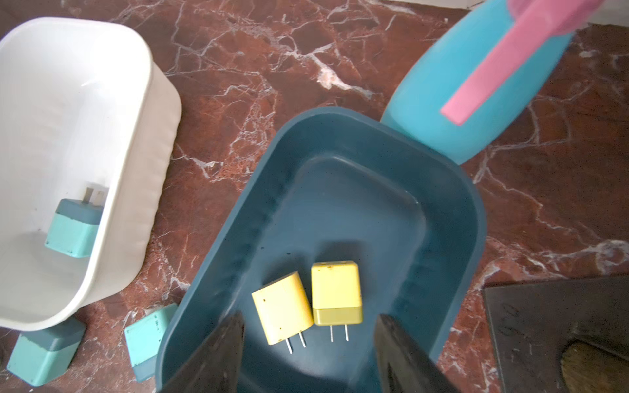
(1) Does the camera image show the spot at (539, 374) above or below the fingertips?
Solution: Below
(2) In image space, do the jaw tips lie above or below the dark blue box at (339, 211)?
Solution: Below
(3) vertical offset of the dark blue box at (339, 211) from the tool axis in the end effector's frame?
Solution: Down 2.2 cm
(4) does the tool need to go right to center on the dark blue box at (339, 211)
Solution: Yes
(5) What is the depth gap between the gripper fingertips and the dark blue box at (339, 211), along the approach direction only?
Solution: 12.9 cm
